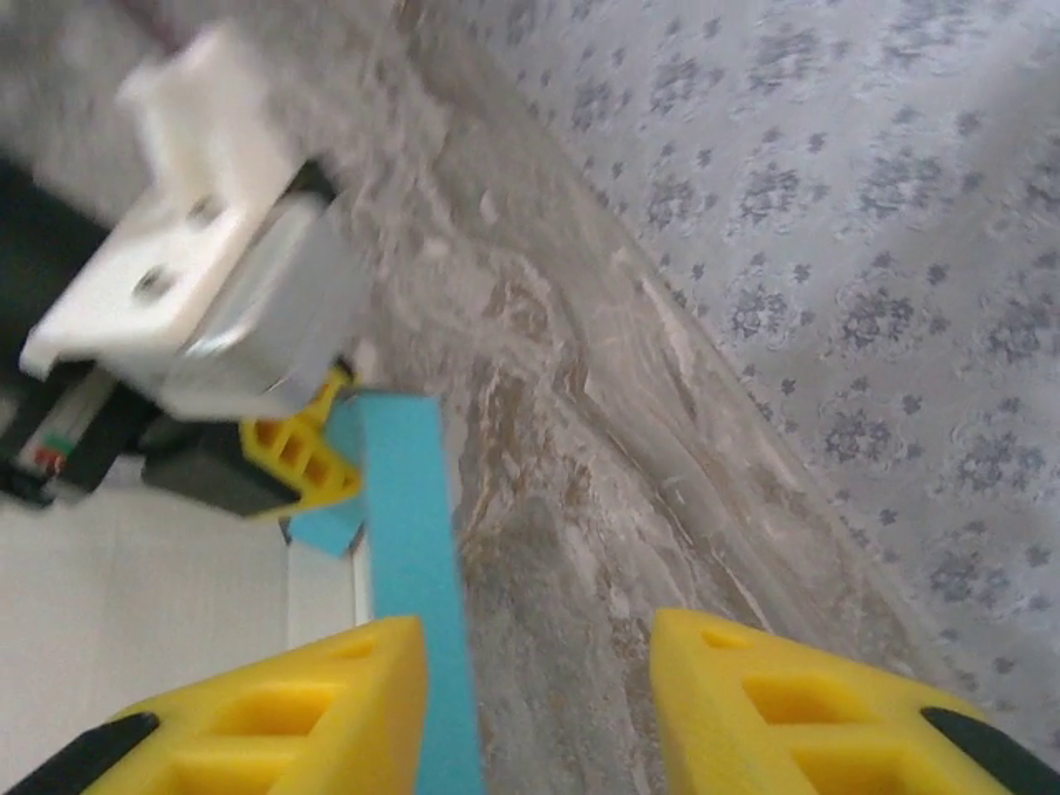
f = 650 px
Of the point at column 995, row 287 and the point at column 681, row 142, the point at column 681, row 142 is lower.
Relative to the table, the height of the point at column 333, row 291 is 18.3 centimeters.
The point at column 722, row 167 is 8.6 centimeters above the table.
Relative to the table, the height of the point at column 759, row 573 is 0.0 centimeters.
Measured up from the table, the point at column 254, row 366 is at 18.2 centimeters.
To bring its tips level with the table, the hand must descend 20.4 centimeters.
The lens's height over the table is 29.1 centimeters.
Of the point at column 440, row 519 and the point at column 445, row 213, the point at column 440, row 519 is higher.
